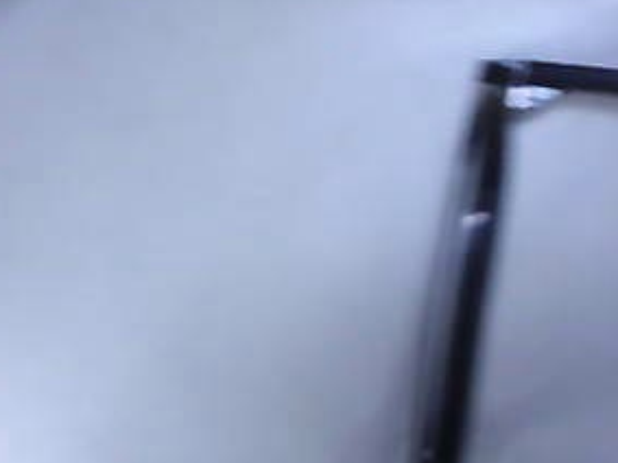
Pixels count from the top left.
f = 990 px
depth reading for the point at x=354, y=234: 0.162 meters
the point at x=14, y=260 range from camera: 0.173 meters
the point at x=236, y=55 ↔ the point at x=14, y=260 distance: 0.052 meters
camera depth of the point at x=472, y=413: 0.159 meters
